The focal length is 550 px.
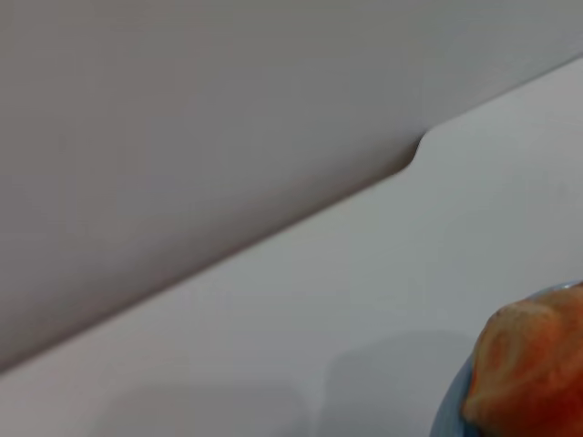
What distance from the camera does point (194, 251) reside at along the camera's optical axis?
0.351 meters

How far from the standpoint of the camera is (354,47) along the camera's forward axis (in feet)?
1.033

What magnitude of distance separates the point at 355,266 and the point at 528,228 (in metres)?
0.129

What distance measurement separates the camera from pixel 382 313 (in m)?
0.334

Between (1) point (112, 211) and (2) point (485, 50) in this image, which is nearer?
(1) point (112, 211)

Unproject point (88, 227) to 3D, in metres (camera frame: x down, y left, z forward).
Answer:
(0.003, 0.100, 0.283)

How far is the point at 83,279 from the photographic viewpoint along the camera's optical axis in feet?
1.006

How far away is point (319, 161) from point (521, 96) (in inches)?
8.85

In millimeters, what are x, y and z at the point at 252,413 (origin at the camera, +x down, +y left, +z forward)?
(100, 17, 289)

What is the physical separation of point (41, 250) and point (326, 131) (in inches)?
7.08

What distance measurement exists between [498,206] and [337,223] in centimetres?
11.9

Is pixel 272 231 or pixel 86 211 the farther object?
pixel 272 231

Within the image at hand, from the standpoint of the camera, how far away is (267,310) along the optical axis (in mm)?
330

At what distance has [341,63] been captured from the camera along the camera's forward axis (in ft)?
1.039

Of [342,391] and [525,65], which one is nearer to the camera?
[342,391]

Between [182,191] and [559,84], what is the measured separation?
37.2cm

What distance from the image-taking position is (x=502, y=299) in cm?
34.6

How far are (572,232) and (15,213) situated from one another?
34.7 centimetres

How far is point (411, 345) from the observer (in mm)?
321

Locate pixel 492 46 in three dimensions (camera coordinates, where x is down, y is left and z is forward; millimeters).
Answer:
(-127, -151, 409)

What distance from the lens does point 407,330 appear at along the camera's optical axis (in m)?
0.328
